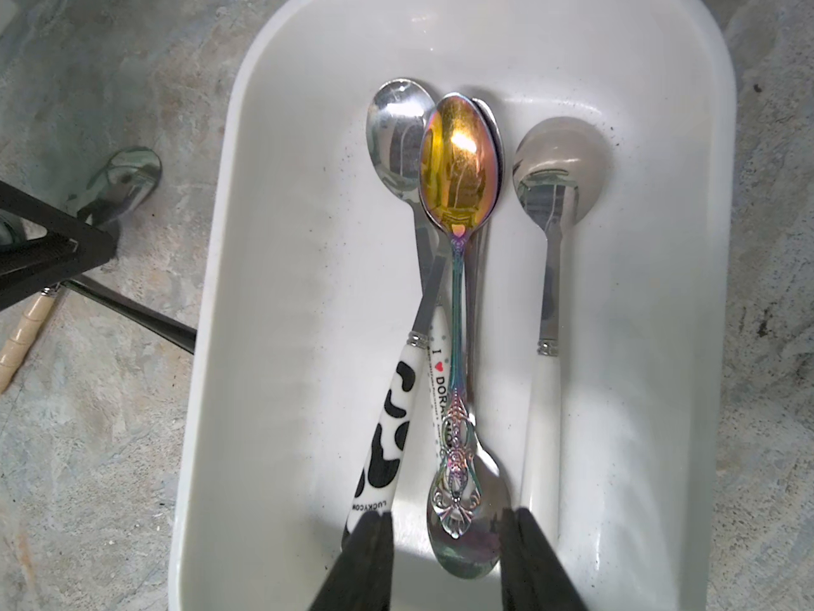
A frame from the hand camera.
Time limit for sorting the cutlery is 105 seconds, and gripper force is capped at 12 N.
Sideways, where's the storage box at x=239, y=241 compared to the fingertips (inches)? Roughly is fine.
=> I'd say 3 in to the left.
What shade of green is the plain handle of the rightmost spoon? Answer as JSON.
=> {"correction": "The plain handle of the rightmost spoon is white, not green."}
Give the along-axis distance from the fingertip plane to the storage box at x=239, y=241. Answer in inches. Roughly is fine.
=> 3 in from the fingertips.
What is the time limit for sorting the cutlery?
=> The time limit is 105 seconds.
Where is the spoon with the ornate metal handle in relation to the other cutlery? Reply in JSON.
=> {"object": "spoon with ornate metal handle", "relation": "on top of", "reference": "other spoons in the container"}
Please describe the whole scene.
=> A white plastic container holding several spoons sits on a mottled grey surface. Some of the spoons overlap in the middle, and one lies apart on the right. More cutlery and a black angular object are outside the container on the left, and dark gripper fingers show at the bottom.
